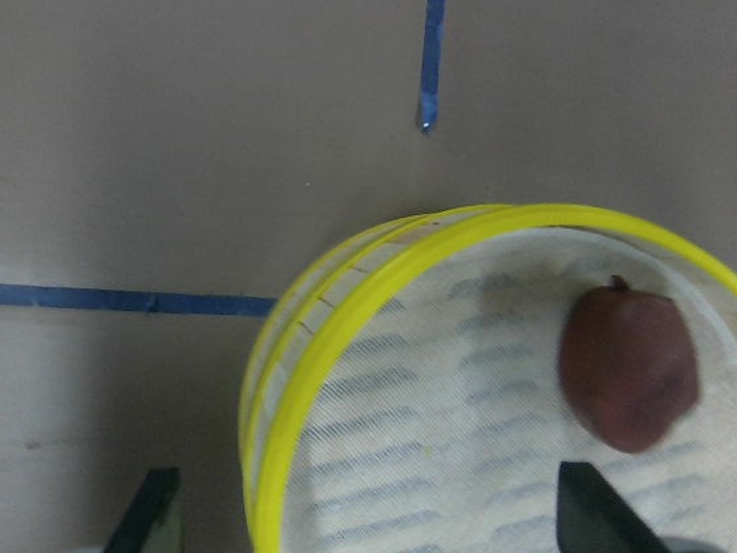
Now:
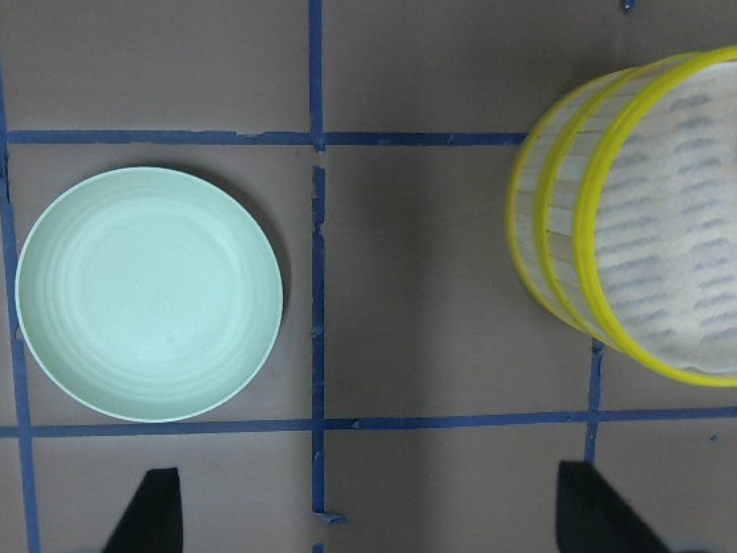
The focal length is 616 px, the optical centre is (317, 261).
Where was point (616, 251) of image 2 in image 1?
[360, 537]
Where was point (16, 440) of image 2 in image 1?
out of view
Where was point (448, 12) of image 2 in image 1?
[151, 112]
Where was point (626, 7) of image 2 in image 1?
[424, 125]
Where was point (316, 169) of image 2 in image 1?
out of view
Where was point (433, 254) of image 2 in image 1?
[120, 483]
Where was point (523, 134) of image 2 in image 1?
[271, 301]
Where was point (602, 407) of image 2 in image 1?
out of view
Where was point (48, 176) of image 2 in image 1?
out of view
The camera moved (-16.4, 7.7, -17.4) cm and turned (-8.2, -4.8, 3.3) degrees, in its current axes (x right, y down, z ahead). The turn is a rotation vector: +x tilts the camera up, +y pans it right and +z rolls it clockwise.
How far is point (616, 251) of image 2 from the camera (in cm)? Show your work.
Same point in image 1: (360, 537)
Lens distortion: small
Without the rotation = (360, 537) rotated by (8.2, 4.8, -3.3) degrees = (422, 435)
Shift in x = 422 - 616 = -194 px
Pixels from centre = 422 - 317 = 105 px
Depth = (focal length * move right - pixels from centre * move ahead) / shift = (616 * (-16.4) - 105 * (-17.4)) / (-194) = (-10102.4 - (-1827)) / (-194) = -8275.4 / (-194) = 42.7 cm
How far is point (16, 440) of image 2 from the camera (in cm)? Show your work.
Same point in image 1: out of view, so can't triangulate
Depth by eye ≈ 51.0 cm
